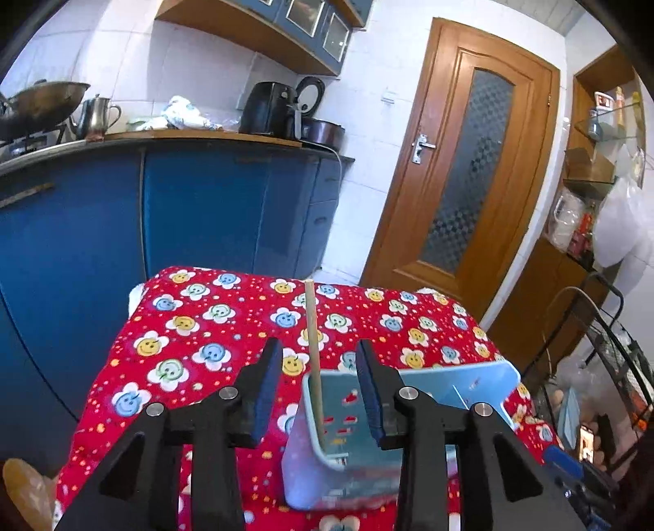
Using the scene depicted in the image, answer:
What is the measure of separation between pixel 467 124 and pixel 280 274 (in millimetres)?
1322

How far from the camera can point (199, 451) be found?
50 millimetres

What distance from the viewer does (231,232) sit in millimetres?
769

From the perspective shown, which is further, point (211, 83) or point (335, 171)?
point (335, 171)

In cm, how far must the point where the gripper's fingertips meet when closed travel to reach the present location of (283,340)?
17.1

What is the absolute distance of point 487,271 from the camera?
128.4cm

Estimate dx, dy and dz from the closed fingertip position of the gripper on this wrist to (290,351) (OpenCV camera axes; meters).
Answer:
(-0.035, 0.046, 0.148)

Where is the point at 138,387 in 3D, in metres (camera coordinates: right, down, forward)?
(-0.171, 0.100, 0.174)

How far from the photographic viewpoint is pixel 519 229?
43.62 inches

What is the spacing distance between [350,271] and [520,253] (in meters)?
1.124

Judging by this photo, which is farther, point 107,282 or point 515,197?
point 515,197

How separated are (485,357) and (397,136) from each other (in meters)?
1.315

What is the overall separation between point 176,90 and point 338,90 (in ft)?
3.190

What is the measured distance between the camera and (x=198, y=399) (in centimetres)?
19.2

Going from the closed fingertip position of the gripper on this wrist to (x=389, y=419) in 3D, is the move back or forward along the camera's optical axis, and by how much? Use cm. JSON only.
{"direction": "back", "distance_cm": 6.1}

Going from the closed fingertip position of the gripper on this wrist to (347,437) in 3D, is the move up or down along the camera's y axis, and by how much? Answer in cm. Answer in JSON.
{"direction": "down", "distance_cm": 9.1}

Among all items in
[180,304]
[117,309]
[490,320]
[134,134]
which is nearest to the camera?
[180,304]

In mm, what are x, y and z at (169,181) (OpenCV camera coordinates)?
(-348, -226, 470)

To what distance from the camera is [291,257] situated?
4.134 ft

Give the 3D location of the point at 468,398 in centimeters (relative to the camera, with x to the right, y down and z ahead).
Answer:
(13.8, 11.1, 18.9)

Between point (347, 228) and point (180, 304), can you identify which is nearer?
point (180, 304)

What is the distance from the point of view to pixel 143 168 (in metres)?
0.392

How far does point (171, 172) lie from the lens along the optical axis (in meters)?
0.464

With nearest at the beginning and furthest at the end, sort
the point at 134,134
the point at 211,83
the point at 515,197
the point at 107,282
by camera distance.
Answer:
the point at 134,134 < the point at 107,282 < the point at 211,83 < the point at 515,197

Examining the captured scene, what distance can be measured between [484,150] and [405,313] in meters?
1.262

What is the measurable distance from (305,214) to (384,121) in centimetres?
74.9

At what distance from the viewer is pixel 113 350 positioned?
0.634ft
